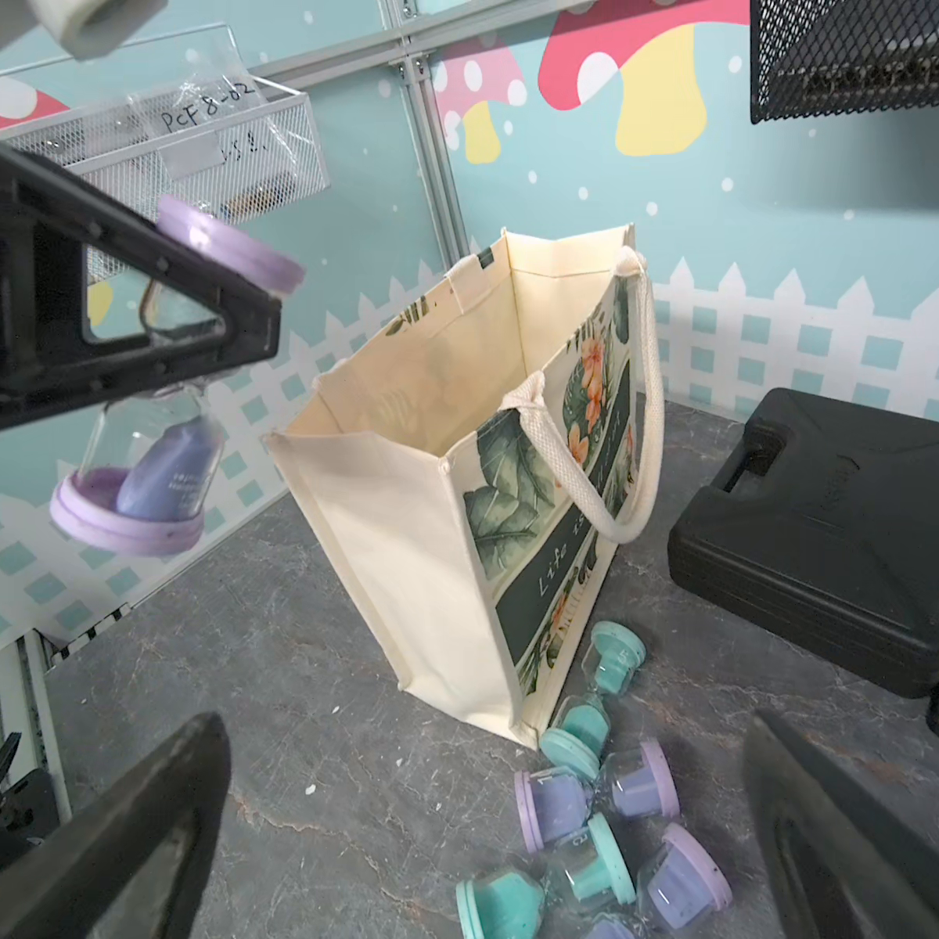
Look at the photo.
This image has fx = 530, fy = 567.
**In a list sorted by decreasing x-coordinate, would an object exactly at the image centre come after or before the purple hourglass?**
Before.

**If the purple hourglass gets towed away from the middle of the image, which side goes first, right or left?**
Left.

